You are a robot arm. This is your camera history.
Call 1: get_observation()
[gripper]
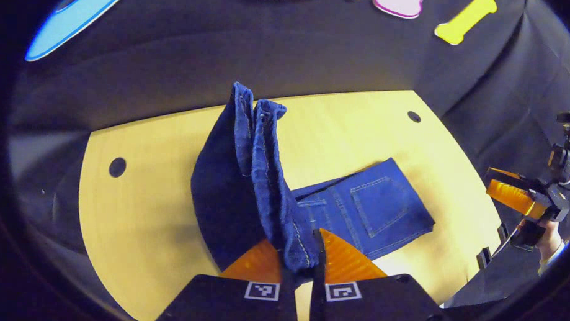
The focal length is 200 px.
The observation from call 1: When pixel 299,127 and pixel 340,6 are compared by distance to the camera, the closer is pixel 340,6.
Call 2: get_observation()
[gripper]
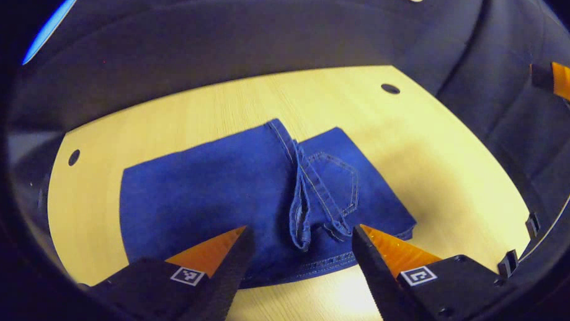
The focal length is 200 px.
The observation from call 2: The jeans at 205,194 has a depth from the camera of 23 centimetres.
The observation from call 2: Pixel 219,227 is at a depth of 21 centimetres.
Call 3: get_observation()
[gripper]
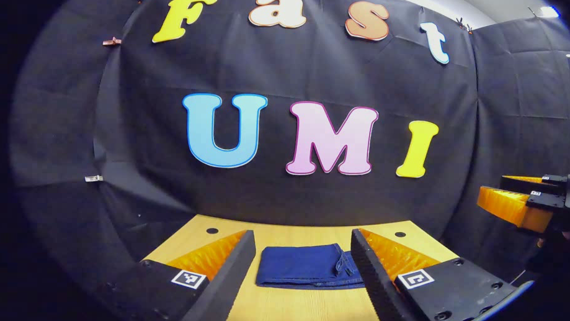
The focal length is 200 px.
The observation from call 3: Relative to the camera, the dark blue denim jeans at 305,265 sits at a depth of 53 centimetres.
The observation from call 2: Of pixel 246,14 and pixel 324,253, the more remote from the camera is pixel 246,14.
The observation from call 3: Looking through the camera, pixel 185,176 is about 82 centimetres away.
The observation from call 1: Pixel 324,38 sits 25 centimetres from the camera.
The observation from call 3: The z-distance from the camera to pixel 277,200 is 82 centimetres.
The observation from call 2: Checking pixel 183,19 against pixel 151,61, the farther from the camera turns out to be pixel 151,61.
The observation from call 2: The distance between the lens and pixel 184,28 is 22 centimetres.
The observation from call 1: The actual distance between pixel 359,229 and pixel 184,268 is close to 31 centimetres.
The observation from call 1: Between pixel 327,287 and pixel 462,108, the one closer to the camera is pixel 327,287.
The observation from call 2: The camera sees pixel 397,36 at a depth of 33 centimetres.
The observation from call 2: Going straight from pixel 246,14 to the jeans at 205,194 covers 31 centimetres.
